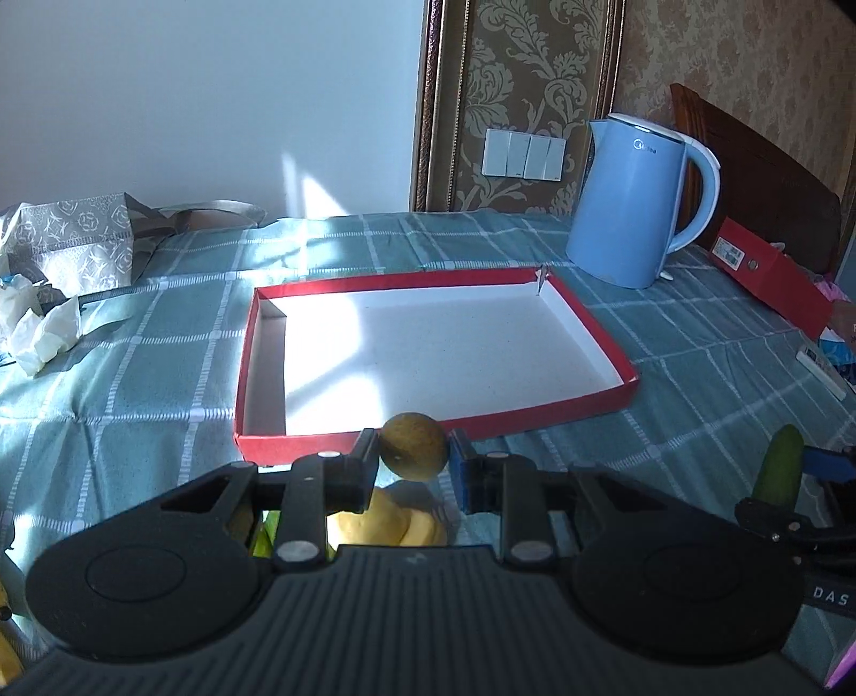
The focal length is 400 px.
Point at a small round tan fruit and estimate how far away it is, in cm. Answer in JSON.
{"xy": [414, 445], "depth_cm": 14.1}
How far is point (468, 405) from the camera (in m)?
0.305
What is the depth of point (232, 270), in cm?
44.6
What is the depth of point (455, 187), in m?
0.680
